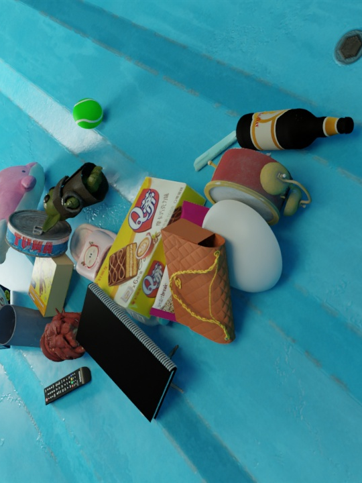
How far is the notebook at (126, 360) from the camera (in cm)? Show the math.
Edges: (82, 304), (165, 396)
Actual span ≈ 20.5 cm
Span in the image = sqrt((165 - 82)^2 + (396 - 304)^2) = 124 px
Focal length ≈ 620 px
Distance = focal length * actual span / span in the image = 620 * 20.5 / 124 = 102.5 cm
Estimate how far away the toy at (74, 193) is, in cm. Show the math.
Edges: (41, 227), (108, 188)
Actual span ≈ 15.9 cm
Span in the image = sqrt((108 - 41)^2 + (227 - 188)^2) = 78 px
Distance = focal length * actual span / span in the image = 620 * 15.9 / 78 = 126.4 cm
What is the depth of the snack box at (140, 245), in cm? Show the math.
Edges: (174, 180), (124, 308)
Actual span ≈ 23.6 cm
Span in the image = sqrt((174 - 124)^2 + (308 - 180)^2) = 137 px
Distance = focal length * actual span / span in the image = 620 * 23.6 / 137 = 106.8 cm
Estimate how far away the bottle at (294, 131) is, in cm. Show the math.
Edges: (235, 131), (354, 127)
Actual span ≈ 17.6 cm
Span in the image = sqrt((354 - 235)^2 + (131 - 127)^2) = 119 px
Distance = focal length * actual span / span in the image = 620 * 17.6 / 119 = 91.7 cm
